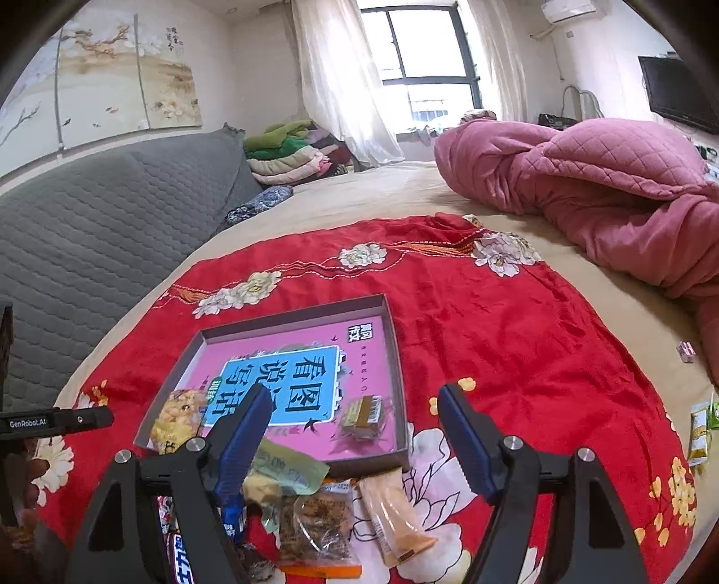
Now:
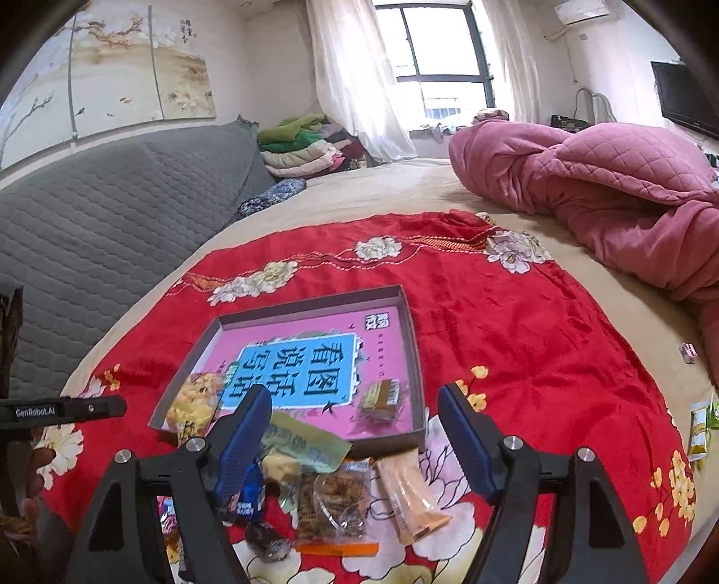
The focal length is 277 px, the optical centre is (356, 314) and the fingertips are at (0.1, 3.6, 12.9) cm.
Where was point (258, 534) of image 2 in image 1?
[241, 555]
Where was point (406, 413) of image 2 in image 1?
[389, 430]
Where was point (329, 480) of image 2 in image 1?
[309, 502]
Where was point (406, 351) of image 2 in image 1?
[390, 364]
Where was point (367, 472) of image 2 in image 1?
[349, 493]
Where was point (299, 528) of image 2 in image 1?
[282, 550]
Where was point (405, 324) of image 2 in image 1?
[389, 334]
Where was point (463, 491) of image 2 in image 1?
[450, 511]
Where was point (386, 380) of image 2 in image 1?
[367, 397]
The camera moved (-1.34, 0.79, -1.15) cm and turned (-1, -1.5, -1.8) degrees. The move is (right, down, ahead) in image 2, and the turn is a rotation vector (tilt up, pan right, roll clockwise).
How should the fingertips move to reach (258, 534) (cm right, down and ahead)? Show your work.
Same point in image 1: (241, 555)
Lens distortion: too large to triangulate
Depth ≈ 14.7 cm
Right of the camera ≈ -7.3 cm
Down from the camera ≈ 16.3 cm
From the fingertips = (right, down, depth) − fingertips = (-7.3, 16.3, 14.7) − (0.1, 3.6, 12.9) = (-7.4, 12.7, 1.8) cm
Between the fingers? no
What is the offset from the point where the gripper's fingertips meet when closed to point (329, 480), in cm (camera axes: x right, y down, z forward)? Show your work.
Same point in image 1: (309, 502)
Lens distortion: too large to triangulate
Depth ≈ 17.8 cm
Right of the camera ≈ -2.0 cm
Down from the camera ≈ 12.3 cm
From the fingertips = (right, down, depth) − fingertips = (-2.0, 12.3, 17.8) − (0.1, 3.6, 12.9) = (-2.1, 8.7, 4.9) cm
Between the fingers? no
